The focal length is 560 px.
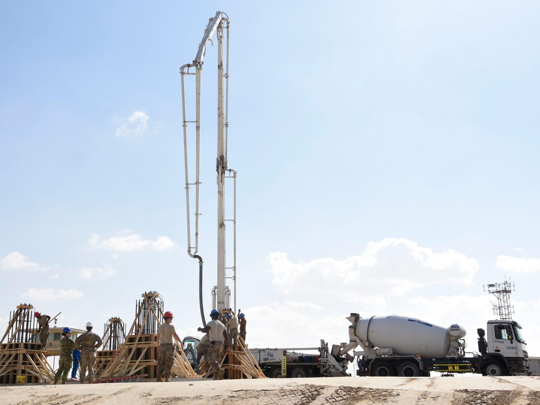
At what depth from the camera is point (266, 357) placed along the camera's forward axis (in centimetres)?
2697

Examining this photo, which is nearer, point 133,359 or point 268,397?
point 268,397

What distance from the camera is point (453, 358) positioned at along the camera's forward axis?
2396 cm

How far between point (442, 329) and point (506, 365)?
288cm

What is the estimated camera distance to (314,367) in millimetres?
26315

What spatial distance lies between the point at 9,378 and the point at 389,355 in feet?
51.2

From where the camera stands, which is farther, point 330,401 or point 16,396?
point 16,396

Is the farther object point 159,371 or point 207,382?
point 159,371

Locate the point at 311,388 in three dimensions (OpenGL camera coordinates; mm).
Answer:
(649, -2919, -8813)

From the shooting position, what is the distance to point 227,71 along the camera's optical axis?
22.8 metres

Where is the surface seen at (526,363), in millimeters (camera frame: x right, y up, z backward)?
(10694, -6712, -23582)

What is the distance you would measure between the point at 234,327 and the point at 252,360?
123cm

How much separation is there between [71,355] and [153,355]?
10.1 feet

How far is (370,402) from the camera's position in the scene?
811 centimetres

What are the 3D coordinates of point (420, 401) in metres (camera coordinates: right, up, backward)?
(2.13, -2.82, -7.99)

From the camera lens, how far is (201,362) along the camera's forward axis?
60.5 feet

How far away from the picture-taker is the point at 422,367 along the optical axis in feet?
79.1

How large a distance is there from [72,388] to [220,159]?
12573 millimetres

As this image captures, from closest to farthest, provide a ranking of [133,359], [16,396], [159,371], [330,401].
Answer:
[330,401] < [16,396] < [159,371] < [133,359]

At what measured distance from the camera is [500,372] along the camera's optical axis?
75.3 ft

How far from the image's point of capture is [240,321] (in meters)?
20.2

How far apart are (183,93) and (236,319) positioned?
9.30m

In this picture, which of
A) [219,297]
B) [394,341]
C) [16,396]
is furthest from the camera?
[394,341]
